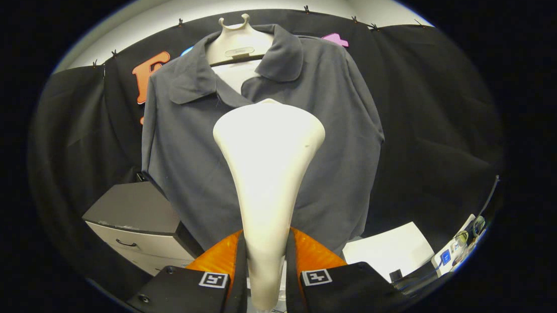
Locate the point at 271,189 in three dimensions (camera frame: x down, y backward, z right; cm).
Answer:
(2.7, -11.5, -0.5)

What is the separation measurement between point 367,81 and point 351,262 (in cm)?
116.2

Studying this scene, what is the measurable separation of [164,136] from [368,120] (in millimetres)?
362

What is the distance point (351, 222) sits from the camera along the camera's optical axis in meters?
0.320

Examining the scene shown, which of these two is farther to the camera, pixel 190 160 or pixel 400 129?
pixel 400 129

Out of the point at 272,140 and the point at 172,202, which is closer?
the point at 272,140

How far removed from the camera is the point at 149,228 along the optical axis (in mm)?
276

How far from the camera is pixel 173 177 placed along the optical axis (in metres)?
0.256

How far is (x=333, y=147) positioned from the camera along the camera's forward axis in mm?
276

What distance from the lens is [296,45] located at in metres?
0.208

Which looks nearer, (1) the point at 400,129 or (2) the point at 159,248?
(2) the point at 159,248

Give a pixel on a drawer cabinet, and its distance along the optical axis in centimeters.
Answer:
(138,222), 29.2 centimeters

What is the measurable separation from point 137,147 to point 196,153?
1010 millimetres

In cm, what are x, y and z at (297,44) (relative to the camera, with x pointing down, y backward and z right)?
(-21.0, -20.8, 3.6)

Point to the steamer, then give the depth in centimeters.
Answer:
(267, 177), 11.5 centimeters

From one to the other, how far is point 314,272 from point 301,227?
0.938 ft

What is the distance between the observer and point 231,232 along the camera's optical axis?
312 millimetres

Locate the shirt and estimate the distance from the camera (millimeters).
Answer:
[342,142], 276 millimeters

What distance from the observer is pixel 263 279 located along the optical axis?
10.2cm

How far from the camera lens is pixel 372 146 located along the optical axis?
259 mm
